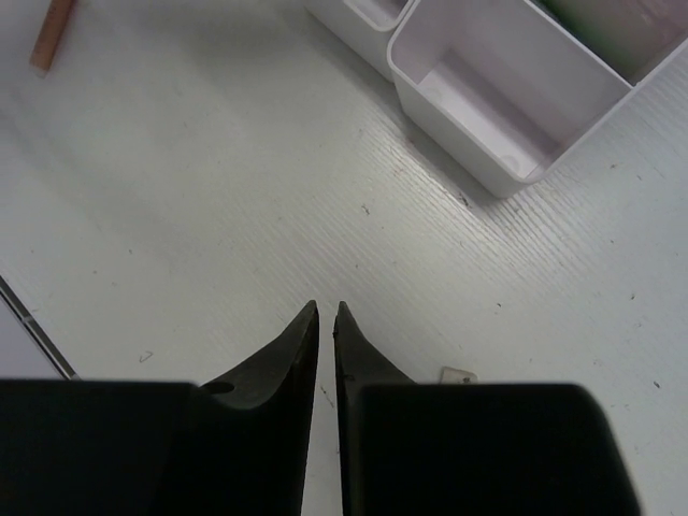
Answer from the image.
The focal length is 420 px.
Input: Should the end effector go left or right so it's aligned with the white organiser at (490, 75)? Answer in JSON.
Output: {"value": "right"}
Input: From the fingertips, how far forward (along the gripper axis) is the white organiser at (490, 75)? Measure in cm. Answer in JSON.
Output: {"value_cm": 15.8}
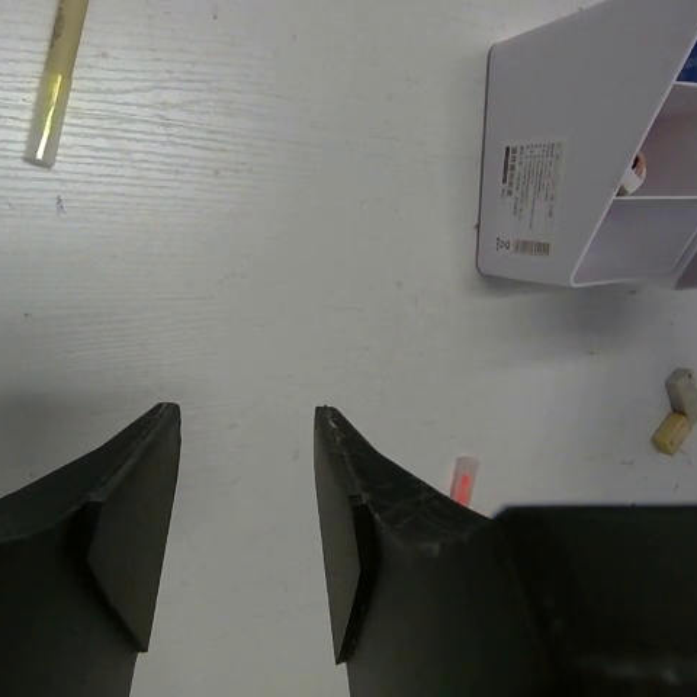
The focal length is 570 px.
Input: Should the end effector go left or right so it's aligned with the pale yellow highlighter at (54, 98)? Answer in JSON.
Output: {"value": "left"}
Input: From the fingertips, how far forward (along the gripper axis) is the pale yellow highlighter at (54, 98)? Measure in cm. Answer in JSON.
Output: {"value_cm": 16.5}
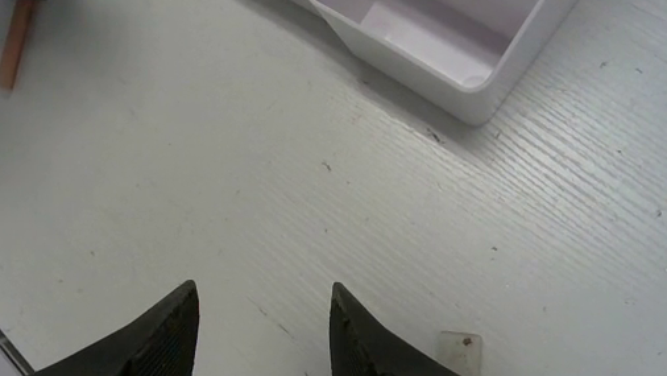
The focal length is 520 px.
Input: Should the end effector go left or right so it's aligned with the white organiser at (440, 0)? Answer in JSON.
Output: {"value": "right"}
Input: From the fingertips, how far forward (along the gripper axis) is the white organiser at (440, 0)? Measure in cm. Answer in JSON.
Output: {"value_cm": 18.7}
